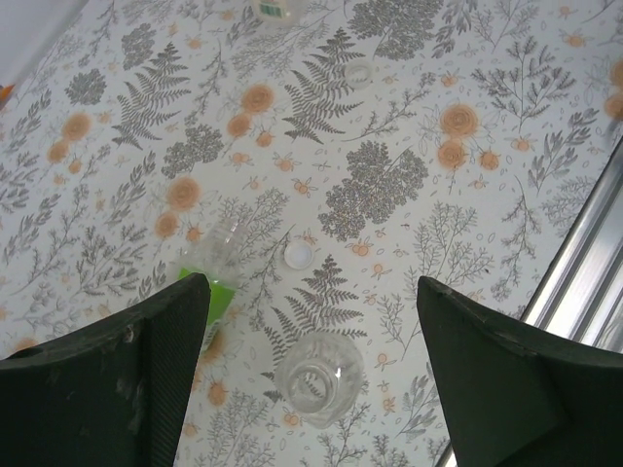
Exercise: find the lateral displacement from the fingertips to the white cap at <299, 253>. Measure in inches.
0.5 in to the left
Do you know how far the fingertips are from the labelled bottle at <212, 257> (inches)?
11.8 in
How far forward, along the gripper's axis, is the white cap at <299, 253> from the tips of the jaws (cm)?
16.7 cm
